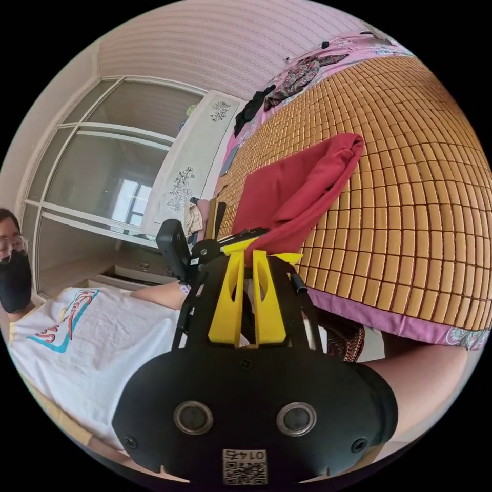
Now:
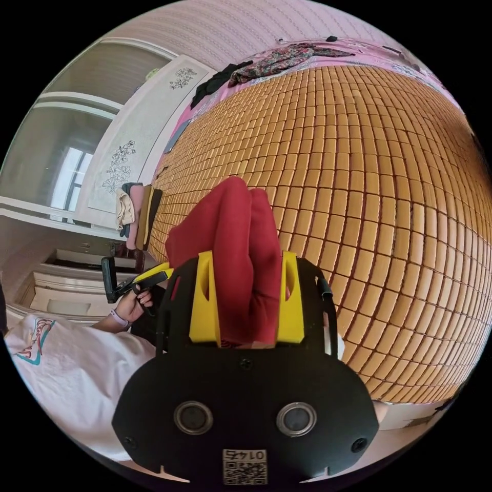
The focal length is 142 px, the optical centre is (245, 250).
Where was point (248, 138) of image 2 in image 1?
[297, 143]
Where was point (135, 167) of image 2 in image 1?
[196, 189]
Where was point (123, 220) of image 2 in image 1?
[192, 227]
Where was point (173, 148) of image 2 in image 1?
[229, 170]
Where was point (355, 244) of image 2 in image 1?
[394, 183]
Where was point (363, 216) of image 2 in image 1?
[393, 165]
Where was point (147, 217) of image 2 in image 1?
[214, 224]
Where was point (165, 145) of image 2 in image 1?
[220, 169]
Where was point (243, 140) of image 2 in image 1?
[293, 146]
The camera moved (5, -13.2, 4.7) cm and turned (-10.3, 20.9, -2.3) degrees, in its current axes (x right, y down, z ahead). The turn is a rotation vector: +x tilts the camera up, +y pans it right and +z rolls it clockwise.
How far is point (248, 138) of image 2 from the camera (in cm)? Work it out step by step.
Match in image 1: (297, 143)
Lens distortion: too large to triangulate
Depth ≈ 32.8 cm
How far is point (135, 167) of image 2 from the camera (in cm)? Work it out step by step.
Match in image 1: (196, 189)
Lens distortion: too large to triangulate
Depth ≈ 80.7 cm
